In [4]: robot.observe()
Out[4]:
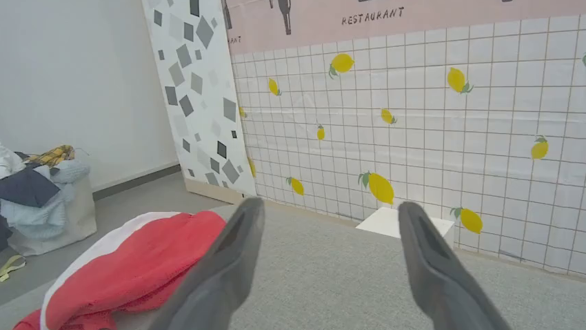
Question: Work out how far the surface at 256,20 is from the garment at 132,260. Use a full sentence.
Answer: The surface at 256,20 and the garment at 132,260 sit about 92.2 cm from each other.

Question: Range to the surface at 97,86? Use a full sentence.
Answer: The surface at 97,86 appears at a camera distance of 178.3 cm.

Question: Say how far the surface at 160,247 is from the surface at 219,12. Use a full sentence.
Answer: The surface at 219,12 lies at a distance from the surface at 160,247 of about 102.1 cm.

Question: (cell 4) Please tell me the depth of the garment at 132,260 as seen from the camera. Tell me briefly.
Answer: The depth of the garment at 132,260 is 34.1 cm.

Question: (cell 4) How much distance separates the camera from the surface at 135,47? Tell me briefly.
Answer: The depth at the surface at 135,47 is 188.8 cm.

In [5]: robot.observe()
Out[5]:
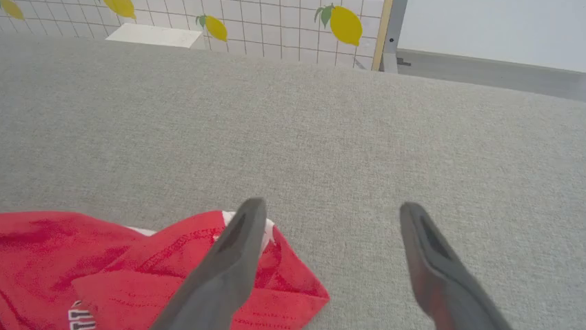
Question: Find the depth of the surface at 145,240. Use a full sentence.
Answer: In camera coordinates, the surface at 145,240 has a depth of 19.6 cm.

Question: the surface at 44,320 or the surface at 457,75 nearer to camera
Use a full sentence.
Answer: Between the surface at 44,320 and the surface at 457,75, the one closer to the camera is the surface at 44,320.

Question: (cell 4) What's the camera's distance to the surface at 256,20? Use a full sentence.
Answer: From the lens, the surface at 256,20 is about 108.3 cm away.

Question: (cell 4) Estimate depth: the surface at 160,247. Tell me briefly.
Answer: The surface at 160,247 is at a depth of 36.5 cm.

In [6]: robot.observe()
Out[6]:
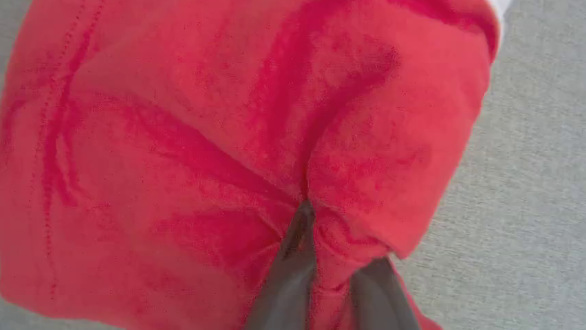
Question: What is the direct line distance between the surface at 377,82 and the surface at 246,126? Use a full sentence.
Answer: The real-world distance between the surface at 377,82 and the surface at 246,126 is approximately 3.7 cm.

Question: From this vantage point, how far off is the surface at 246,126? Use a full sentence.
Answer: By my estimate, the surface at 246,126 is 9.6 cm from the camera.

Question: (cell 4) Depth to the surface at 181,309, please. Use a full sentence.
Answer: Seen from the camera, the surface at 181,309 lies at a depth of 6.8 cm.

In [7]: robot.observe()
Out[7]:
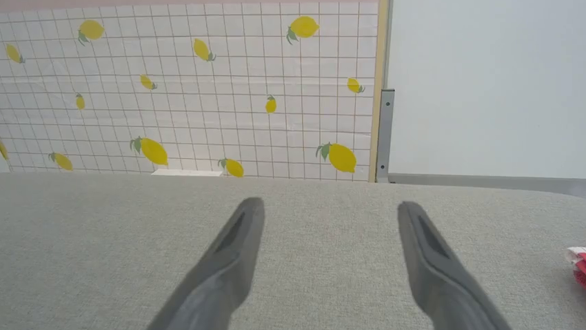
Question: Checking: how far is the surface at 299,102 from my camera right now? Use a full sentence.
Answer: The estimated depth of the surface at 299,102 from the camera is 94.0 cm.

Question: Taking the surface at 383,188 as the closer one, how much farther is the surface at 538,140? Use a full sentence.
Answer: The depth of the surface at 538,140 minus the depth of the surface at 383,188 comes out to 54.4 cm.

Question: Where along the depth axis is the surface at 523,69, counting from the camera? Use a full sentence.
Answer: The distance between the lens and the surface at 523,69 is 93.4 cm.

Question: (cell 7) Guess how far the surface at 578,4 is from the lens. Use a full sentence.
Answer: The surface at 578,4 lies at roughly 85.0 cm from the camera.

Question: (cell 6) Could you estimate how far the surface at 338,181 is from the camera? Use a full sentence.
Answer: The camera sees the surface at 338,181 at a depth of 8.1 cm.

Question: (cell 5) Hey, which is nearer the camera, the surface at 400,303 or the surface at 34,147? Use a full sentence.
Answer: In the comparison between the surface at 400,303 and the surface at 34,147, the closer to the camera is the surface at 400,303.

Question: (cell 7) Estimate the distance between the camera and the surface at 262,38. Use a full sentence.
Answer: From where the picture was taken, the surface at 262,38 is about 89.3 cm away.

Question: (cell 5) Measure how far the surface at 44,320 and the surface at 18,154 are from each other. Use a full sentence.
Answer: From the surface at 44,320 to the surface at 18,154 it is 15.7 cm.

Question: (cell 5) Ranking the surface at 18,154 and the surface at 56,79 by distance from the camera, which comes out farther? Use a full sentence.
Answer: Of the surface at 18,154 and the surface at 56,79, the more remote from the camera is the surface at 56,79.

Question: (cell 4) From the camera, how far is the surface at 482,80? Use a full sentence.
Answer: The surface at 482,80 has a depth from the camera of 70.9 cm.

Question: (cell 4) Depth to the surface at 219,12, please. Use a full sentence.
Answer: In camera coordinates, the surface at 219,12 has a depth of 118.3 cm.

